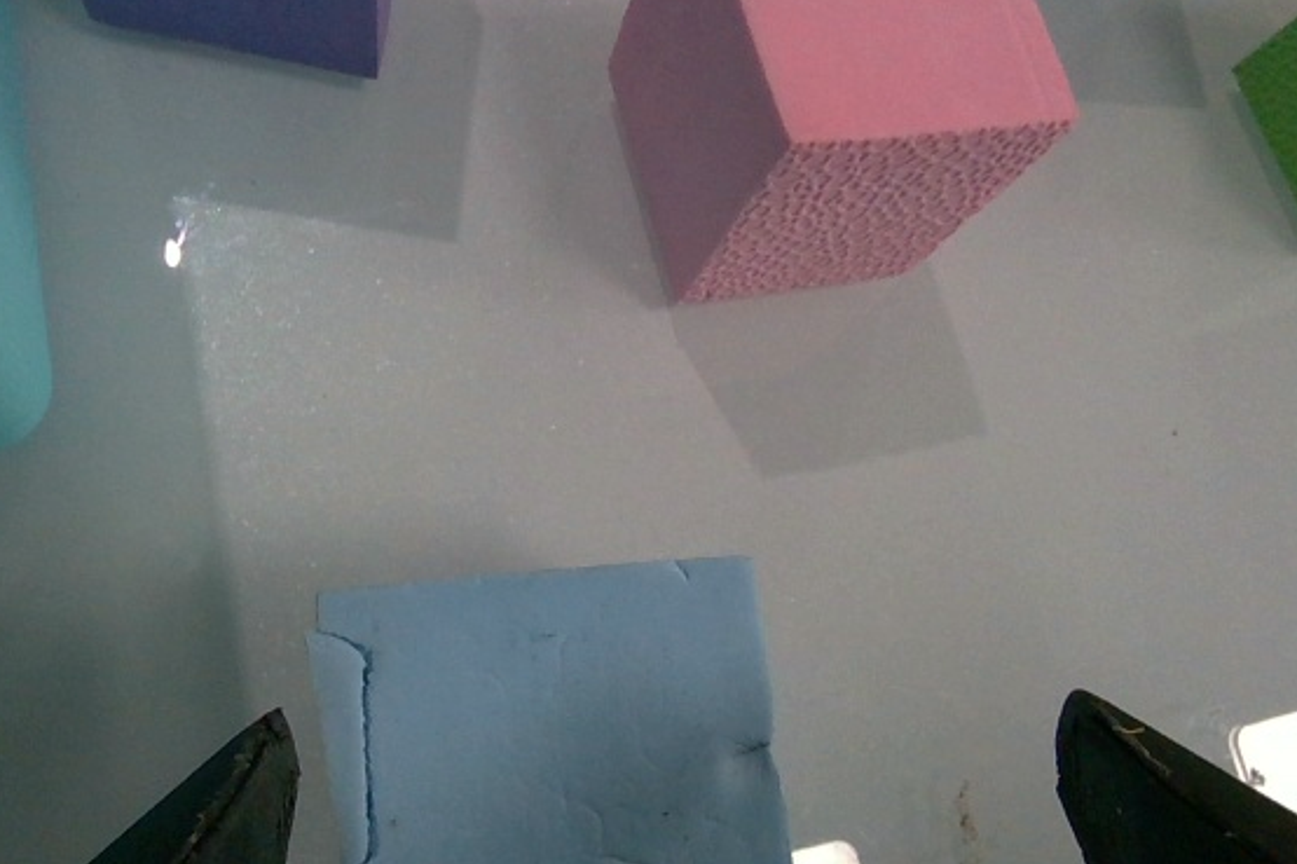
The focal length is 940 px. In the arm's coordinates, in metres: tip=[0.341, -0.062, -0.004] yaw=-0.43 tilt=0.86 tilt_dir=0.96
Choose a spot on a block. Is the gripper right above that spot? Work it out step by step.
Block: at (549, 738)
Spot straight below the gripper: (607, 716)
Error right in the image ~ -0.007 m
Error up in the image ~ -0.003 m
Image right, in the arm's axes = (cos(yaw), sin(yaw)) = (cos(-0.43), sin(-0.43)) = (0.909, -0.417)
Image up, in the arm's axes = (-sin(yaw), cos(yaw)) = (0.417, 0.909)
Move = error right * image right + error up * image up = -0.007 * (0.909, -0.417) + (-0.003) * (0.417, 0.909) = (-0.008, 0.000) m
New position = tip + move = (0.341, -0.062) + (-0.008, 0.000) = (0.333, -0.062) m
Distance to move = sqrt((-0.008)**2 + 0.000**2) = 0.008 m
Lined up (within 0.02 m)? 0.008 < 0.02, so yes
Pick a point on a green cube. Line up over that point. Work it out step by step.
Green cube: at (1277, 76)
Spot straight below the gripper: (607, 716)
Error right in the image ~ 0.200 m
Error up in the image ~ 0.182 m
Image right, in the arm's axes = (cos(yaw), sin(yaw)) = (cos(-0.43), sin(-0.43)) = (0.909, -0.417)
Image up, in the arm's axes = (-sin(yaw), cos(yaw)) = (0.417, 0.909)
Move = error right * image right + error up * image up = 0.200 * (0.909, -0.417) + 0.182 * (0.417, 0.909) = (0.258, 0.082) m
New position = tip + move = (0.341, -0.062) + (0.258, 0.082) = (0.599, 0.020) m
Distance to move = sqrt(0.258**2 + 0.082**2) = 0.271 m
Lined up already (within 0.02 m)? 0.271 >= 0.02, so no
